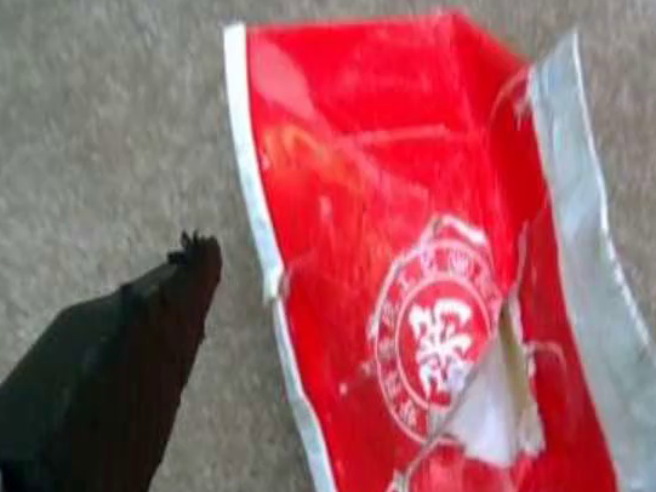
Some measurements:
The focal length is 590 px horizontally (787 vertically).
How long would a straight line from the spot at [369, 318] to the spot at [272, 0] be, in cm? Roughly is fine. 10 cm
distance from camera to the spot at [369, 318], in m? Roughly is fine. 0.15 m
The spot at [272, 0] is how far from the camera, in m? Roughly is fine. 0.21 m
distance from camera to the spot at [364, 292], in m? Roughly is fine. 0.15 m
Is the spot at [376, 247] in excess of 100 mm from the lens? Yep
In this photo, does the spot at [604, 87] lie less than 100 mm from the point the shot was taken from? Nope
